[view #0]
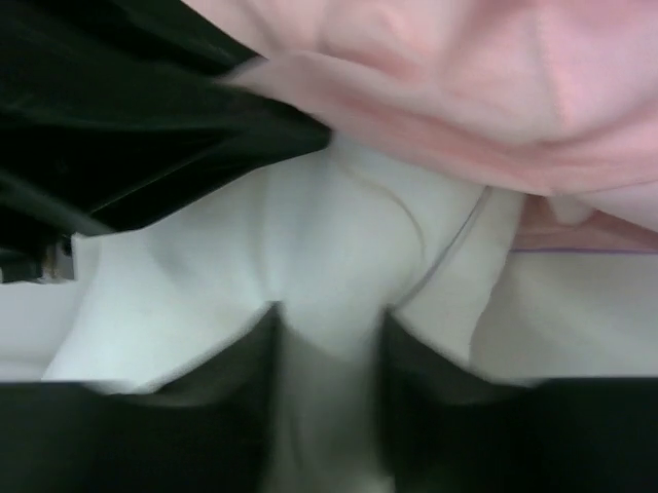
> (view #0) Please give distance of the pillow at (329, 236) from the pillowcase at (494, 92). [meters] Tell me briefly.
Approximately 0.066 m.
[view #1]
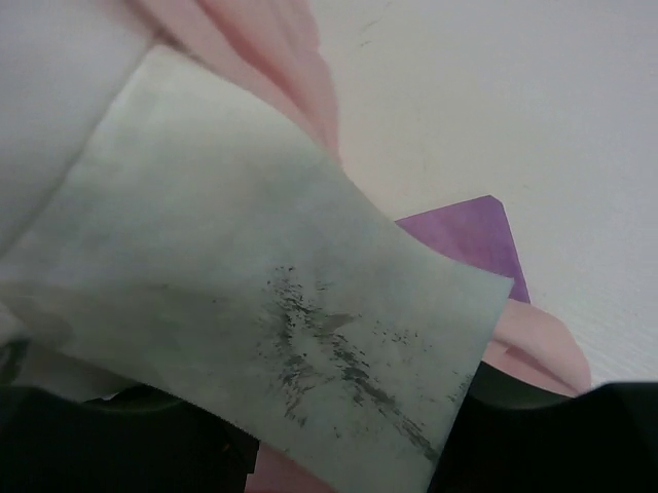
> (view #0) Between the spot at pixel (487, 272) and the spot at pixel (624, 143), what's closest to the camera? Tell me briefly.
Closer: the spot at pixel (624, 143)
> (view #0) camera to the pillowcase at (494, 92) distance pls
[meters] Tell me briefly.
Depth: 0.115 m.
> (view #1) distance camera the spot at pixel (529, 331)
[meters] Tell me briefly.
That's 0.176 m.
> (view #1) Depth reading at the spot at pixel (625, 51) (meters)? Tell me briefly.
The depth is 0.220 m.
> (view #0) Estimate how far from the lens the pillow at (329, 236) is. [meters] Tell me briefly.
Somewhere near 0.136 m.
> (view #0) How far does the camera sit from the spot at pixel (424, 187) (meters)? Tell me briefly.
Close to 0.138 m.
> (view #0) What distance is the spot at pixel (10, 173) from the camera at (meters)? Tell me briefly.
It's roughly 0.080 m from the lens.
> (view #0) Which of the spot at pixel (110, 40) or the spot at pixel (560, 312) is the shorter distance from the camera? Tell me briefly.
The spot at pixel (110, 40) is closest.
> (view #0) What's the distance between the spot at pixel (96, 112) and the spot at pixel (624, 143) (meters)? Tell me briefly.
0.138 m
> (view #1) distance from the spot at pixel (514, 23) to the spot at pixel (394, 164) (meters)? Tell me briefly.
It comes to 0.119 m.
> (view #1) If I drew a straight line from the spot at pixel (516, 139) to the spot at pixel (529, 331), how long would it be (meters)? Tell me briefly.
About 0.106 m.
